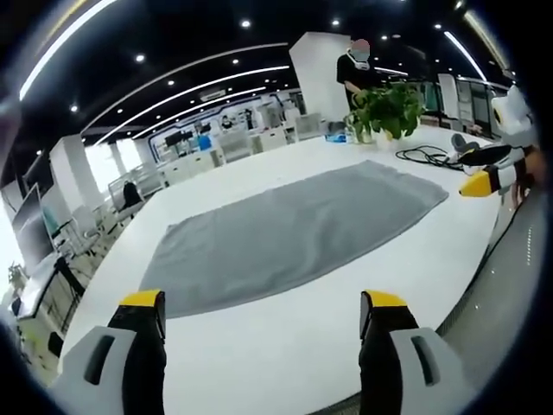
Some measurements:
Please tell me the depth of the point at (x=323, y=96) as seen from the camera. Round it. Use a full sentence.
Answer:
As far as I can tell, the point at (x=323, y=96) is 2.6 m from the camera.
The point at (x=301, y=120) is how far from the camera? Round it. Use a full sentence.
Answer:
From the viewpoint of this photo, the point at (x=301, y=120) is 2.7 m away.
how far between the point at (x=265, y=55) and the point at (x=292, y=356)
Round it. Use a full sentence.
Answer:
A straight line from the point at (x=265, y=55) to the point at (x=292, y=356) would be 5.4 m long.
Give me the range from the camera to the point at (x=265, y=55). Round it. Use a full sentence.
Answer:
The camera is separated from the point at (x=265, y=55) by 3.5 m.
How far does the camera sit from the point at (x=316, y=106)? Round it. Use a full sentence.
Answer:
The point at (x=316, y=106) appears at a camera distance of 2.9 m.
I'm trying to figure out how much farther back the point at (x=344, y=111) is than the point at (x=222, y=354). Any idea? Round it. Use a full sentence.
Answer:
The additional distance from the camera to the point at (x=344, y=111), beyond the point at (x=222, y=354), is 2.2 m.
How far is the point at (x=316, y=106) away from the point at (x=344, y=111)? Round it. Use a full sentence.
Answer:
The straight-line distance between the point at (x=316, y=106) and the point at (x=344, y=111) is 0.7 m.
What's the as-the-crow-flies distance from the point at (x=323, y=96) to the point at (x=222, y=354)? Round it. Use a full sentence.
Answer:
The segment joining the point at (x=323, y=96) and the point at (x=222, y=354) has a length of 3.4 m.
